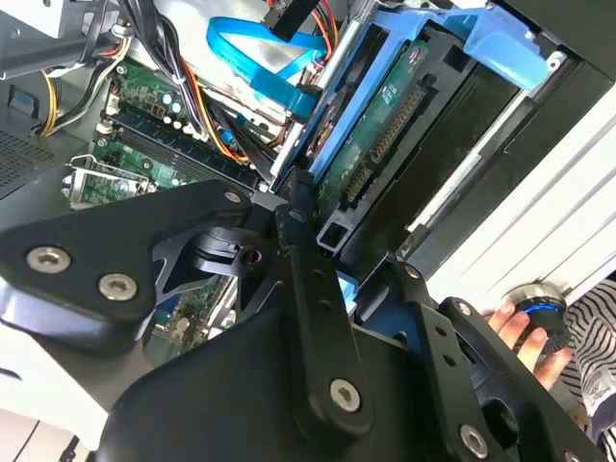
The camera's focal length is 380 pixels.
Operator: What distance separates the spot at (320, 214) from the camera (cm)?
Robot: About 14.3 centimeters from the camera.
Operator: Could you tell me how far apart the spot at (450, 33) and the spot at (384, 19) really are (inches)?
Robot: It's about 2.2 inches.
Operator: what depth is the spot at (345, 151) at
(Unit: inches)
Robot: Maybe 5.8 inches.
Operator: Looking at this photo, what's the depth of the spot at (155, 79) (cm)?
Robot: It's 31.9 centimeters away.
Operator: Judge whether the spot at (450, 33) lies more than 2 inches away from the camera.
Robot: yes
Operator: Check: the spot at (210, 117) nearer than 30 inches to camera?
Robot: yes
